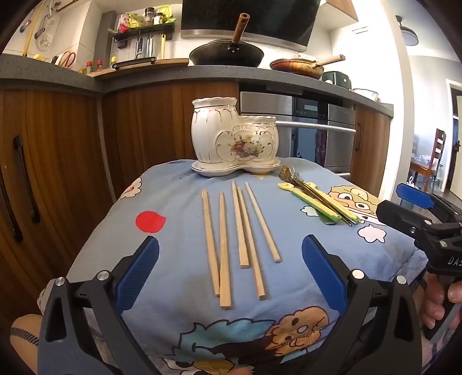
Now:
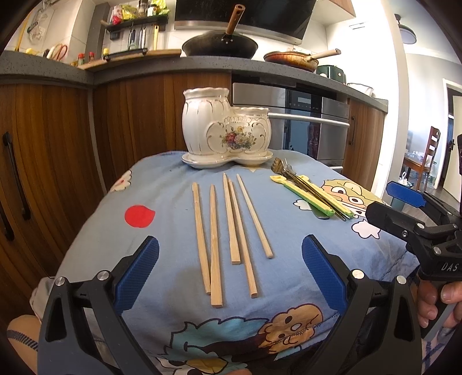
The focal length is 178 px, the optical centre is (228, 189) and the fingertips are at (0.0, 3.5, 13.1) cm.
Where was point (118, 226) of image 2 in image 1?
[128, 231]
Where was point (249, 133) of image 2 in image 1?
[257, 141]
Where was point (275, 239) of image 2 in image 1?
[282, 244]
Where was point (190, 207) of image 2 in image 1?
[199, 214]
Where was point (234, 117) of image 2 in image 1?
[242, 126]
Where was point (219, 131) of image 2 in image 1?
[228, 139]
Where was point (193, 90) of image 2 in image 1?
[202, 99]
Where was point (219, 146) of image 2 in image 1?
[228, 154]
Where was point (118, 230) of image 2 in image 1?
[129, 236]
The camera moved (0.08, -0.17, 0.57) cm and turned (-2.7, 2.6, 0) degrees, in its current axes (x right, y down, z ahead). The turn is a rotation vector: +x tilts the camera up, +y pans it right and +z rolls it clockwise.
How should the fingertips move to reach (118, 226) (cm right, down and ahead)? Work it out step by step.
Match in image 1: (128, 231)
Lens distortion: too large to triangulate
Depth by eye ≈ 16.3 cm
Right of the camera ≈ -12.0 cm
Down from the camera ≈ 4.0 cm
Offset = (right, down, depth) - fingertips = (-12.0, 4.0, 16.3) - (0.0, 3.5, 13.1) = (-12.0, 0.5, 3.2) cm
If I closed now, would that point be between the fingertips? no
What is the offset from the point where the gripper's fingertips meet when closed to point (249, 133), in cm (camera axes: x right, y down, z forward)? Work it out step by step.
Match in image 1: (257, 141)
Lens distortion: small
With the camera's turn undone = (257, 141) rotated by (2.7, -2.6, 0) degrees = (249, 132)
Disparity in y = 132 - 133 = -1 px, too small to triangulate
Depth by eye ≈ 31.2 cm
Right of the camera ≈ 3.8 cm
Down from the camera ≈ -10.2 cm
Offset = (right, down, depth) - fingertips = (3.8, -10.2, 31.2) - (0.0, 3.5, 13.1) = (3.8, -13.7, 18.1) cm
If I closed now, would that point be between the fingertips? no
